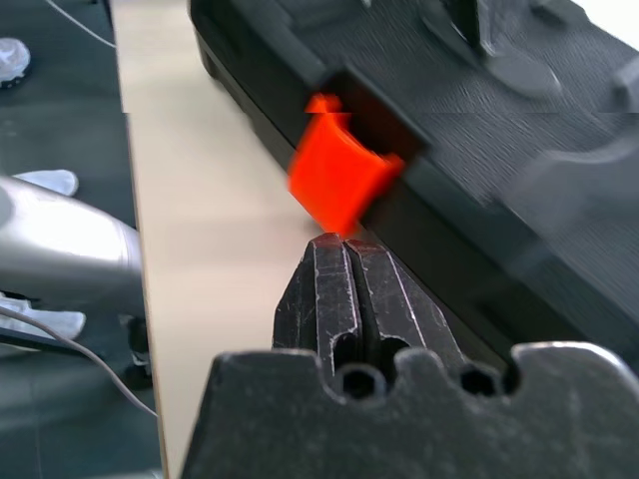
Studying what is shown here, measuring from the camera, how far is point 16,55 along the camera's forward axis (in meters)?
1.11

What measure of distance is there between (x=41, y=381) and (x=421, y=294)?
3.142 ft

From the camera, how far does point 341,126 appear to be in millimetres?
128

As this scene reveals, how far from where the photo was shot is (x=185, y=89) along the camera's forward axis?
19.3 centimetres

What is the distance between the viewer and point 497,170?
0.401ft

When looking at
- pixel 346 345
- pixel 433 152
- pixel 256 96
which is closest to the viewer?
pixel 346 345

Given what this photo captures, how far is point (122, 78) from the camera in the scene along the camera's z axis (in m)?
0.19

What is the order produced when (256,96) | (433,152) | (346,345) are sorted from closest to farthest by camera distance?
1. (346,345)
2. (433,152)
3. (256,96)

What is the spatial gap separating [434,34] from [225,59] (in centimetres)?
8.3

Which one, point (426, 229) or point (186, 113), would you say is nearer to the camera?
point (426, 229)

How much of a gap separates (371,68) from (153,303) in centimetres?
11.1

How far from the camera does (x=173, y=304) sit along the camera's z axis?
140 millimetres

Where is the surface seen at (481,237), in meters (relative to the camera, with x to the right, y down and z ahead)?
(0.045, 0.000, 0.108)

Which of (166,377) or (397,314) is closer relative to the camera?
(397,314)

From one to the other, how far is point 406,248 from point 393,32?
8.1 centimetres

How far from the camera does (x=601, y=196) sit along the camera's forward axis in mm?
124

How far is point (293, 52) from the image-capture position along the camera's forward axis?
13.4 centimetres

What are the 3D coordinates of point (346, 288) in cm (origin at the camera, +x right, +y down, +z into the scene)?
(0.6, 1.0, 7.7)

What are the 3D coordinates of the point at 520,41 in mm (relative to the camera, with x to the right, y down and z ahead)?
(79, -75, 151)

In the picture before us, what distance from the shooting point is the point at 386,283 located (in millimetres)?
85

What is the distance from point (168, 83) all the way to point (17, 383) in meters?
0.88

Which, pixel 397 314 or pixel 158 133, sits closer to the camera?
pixel 397 314

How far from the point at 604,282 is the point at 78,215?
380mm
